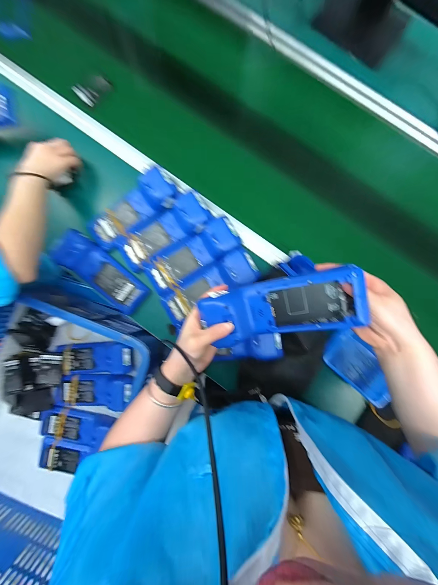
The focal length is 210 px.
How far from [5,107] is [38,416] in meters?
0.734

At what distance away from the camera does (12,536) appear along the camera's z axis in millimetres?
500

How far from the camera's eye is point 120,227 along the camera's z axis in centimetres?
49.1

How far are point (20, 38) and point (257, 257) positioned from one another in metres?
0.828

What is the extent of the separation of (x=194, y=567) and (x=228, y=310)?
239 millimetres

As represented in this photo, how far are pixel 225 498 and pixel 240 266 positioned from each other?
1.159 feet

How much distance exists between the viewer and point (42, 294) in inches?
20.04

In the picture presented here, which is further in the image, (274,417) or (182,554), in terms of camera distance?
(274,417)

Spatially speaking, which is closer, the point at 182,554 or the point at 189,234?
the point at 182,554

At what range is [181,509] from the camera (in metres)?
0.208

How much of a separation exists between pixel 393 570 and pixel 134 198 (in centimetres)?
61.5

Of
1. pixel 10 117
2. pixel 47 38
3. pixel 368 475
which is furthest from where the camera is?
pixel 47 38

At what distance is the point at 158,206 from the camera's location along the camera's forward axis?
0.479 m

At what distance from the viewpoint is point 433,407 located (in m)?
0.266

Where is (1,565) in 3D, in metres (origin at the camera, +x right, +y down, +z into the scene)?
(-0.483, 0.604, 0.467)

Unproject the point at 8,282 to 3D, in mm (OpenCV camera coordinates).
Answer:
(-330, -15, 331)

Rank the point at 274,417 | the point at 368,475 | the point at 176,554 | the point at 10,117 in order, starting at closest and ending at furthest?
the point at 176,554 → the point at 368,475 → the point at 274,417 → the point at 10,117

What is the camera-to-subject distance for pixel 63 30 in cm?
54.1

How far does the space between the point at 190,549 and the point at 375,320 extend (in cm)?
30.2

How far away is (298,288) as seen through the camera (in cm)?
30.1

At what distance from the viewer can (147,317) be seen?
497 millimetres

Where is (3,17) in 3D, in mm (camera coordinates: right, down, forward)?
(-534, -681, 523)
